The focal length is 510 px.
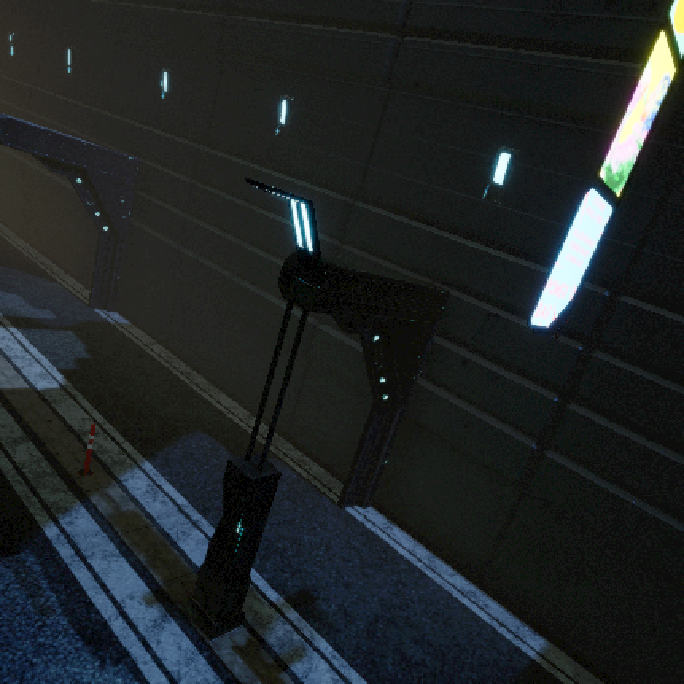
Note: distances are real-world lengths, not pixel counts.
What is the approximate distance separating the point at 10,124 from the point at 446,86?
11.5 meters

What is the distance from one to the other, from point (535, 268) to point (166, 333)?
12.0 meters

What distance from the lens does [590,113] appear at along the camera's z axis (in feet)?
26.9

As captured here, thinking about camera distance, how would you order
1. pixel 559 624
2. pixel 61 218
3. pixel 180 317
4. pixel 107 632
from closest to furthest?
pixel 107 632
pixel 559 624
pixel 180 317
pixel 61 218

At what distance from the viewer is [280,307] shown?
42.6ft

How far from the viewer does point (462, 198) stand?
32.6 feet

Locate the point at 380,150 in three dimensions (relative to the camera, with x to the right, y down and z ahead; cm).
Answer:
(89, -396, 1131)

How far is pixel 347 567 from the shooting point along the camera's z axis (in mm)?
8701

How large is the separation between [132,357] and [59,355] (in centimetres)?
181

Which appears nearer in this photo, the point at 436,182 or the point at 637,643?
the point at 637,643

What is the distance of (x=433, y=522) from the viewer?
10.0 metres

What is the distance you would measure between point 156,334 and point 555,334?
1309cm

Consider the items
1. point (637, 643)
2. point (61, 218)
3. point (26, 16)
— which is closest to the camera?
point (637, 643)

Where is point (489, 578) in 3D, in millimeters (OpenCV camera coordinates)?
(2847, 4584, 9117)

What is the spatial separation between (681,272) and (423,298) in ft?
13.5

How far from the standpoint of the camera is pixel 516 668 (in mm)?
7300

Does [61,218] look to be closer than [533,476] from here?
No

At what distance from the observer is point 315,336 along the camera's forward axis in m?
12.2

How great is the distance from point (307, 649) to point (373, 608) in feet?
4.83

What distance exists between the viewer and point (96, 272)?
17920 millimetres

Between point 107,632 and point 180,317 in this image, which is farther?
point 180,317

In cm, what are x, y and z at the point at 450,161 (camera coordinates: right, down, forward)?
(215, -341, 1014)

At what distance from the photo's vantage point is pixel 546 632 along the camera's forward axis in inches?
328
